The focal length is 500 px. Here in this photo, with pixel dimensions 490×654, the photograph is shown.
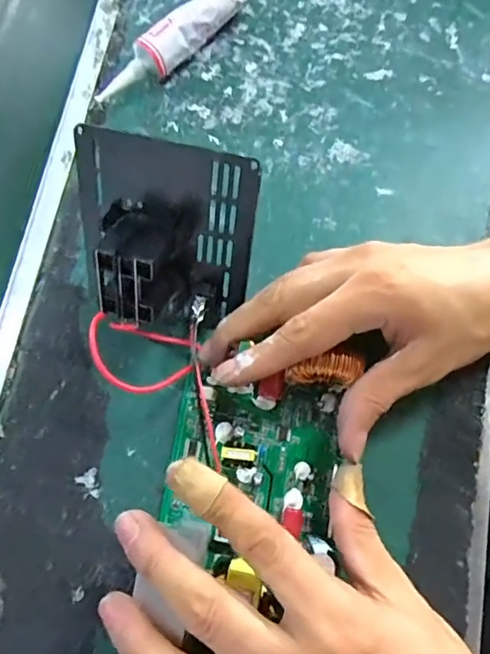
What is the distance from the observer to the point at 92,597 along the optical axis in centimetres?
25.2

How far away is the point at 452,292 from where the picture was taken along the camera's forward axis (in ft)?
0.730

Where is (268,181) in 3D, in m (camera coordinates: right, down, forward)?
(0.015, -0.090, 0.320)

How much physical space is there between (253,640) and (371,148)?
0.277m

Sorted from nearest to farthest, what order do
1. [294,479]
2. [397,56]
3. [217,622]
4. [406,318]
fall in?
[217,622] → [406,318] → [294,479] → [397,56]

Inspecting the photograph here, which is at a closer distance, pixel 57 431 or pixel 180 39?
pixel 57 431

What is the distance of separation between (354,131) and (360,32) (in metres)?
0.077

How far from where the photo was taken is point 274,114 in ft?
1.080

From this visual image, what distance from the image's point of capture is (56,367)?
0.287m

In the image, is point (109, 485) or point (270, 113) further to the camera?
point (270, 113)

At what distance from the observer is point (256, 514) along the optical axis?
19.2cm

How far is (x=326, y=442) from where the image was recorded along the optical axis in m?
0.265

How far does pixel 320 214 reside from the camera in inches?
12.08

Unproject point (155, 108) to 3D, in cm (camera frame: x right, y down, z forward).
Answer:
(-5.8, -14.1, 33.7)

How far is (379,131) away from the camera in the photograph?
1.058 ft

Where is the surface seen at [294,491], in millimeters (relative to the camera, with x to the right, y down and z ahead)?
(25, 86, 256)

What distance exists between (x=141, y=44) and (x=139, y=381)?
0.206m

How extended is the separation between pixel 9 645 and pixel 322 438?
0.617 ft

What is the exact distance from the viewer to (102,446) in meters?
0.273

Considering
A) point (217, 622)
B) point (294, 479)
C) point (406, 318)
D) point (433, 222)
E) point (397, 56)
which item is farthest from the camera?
point (397, 56)

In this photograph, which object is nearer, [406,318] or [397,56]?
[406,318]

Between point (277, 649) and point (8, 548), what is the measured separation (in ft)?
0.522

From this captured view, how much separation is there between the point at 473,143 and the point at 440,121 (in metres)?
0.025
